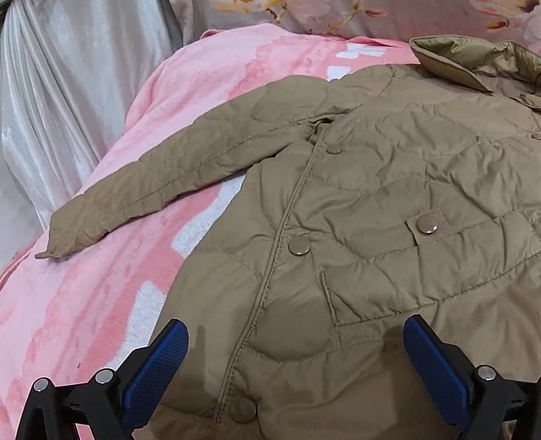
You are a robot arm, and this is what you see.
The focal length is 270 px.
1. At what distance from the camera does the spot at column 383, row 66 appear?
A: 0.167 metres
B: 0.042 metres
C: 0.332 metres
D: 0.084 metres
C
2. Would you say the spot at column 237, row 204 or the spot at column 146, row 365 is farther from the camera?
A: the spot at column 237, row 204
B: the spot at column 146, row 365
A
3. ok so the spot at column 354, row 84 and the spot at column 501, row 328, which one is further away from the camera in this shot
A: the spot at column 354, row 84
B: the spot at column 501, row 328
A
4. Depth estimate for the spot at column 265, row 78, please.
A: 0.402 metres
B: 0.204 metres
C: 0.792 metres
A
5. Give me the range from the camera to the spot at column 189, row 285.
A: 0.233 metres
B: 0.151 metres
B
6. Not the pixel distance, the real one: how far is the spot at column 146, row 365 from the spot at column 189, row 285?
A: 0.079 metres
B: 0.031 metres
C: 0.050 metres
A
